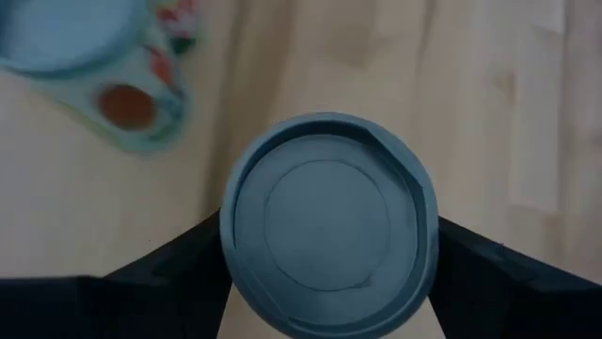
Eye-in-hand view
How far is the short teal can at (329, 224) from where the picture was taken?
Answer: Roughly 9.1 centimetres.
